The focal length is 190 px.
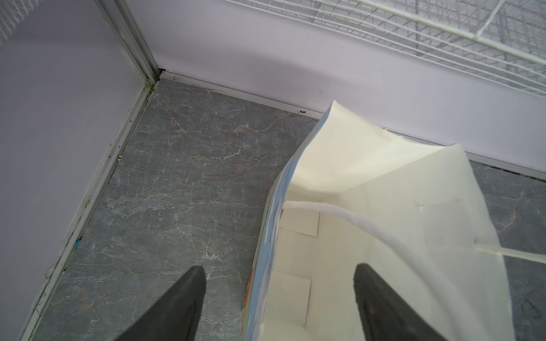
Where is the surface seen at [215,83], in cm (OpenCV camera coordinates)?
(-14.2, -19.2, 46.0)

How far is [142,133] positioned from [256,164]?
23.5 centimetres

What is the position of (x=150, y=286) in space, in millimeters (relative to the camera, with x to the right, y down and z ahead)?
(-201, 178, 308)

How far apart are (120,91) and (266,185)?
348mm

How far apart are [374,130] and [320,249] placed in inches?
10.19

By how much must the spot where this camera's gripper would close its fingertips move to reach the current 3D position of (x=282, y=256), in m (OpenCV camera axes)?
(0.013, 0.100, 0.255)

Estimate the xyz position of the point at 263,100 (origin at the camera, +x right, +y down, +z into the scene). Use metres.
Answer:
(-0.028, -0.148, 0.447)

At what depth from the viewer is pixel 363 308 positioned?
7.6 cm

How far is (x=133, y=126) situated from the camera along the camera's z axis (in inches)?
15.59

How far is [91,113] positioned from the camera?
1.120ft

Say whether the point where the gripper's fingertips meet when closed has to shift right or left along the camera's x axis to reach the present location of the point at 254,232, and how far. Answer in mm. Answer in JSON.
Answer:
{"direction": "left", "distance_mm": 38}

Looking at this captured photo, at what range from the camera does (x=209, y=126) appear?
40.9 centimetres

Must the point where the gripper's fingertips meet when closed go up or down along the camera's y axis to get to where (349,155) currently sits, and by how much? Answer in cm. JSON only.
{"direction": "up", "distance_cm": 6.2}

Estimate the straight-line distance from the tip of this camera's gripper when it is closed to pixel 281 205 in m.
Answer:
0.046

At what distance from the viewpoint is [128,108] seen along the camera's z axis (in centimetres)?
41.1

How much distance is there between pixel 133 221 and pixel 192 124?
201mm

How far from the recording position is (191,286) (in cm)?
8.6

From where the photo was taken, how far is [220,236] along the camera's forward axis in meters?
0.346

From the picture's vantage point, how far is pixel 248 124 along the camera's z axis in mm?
423

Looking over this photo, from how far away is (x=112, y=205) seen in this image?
0.337m

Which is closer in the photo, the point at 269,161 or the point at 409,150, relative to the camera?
the point at 409,150

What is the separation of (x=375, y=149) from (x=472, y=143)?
50.7 centimetres

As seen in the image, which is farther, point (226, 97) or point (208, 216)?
point (226, 97)

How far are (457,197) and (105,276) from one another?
46.2cm

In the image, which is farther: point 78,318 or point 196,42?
point 196,42

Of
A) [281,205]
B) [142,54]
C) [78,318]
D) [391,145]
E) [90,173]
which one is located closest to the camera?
[281,205]

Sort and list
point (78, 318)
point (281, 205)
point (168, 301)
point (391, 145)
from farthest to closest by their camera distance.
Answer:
point (78, 318)
point (391, 145)
point (281, 205)
point (168, 301)
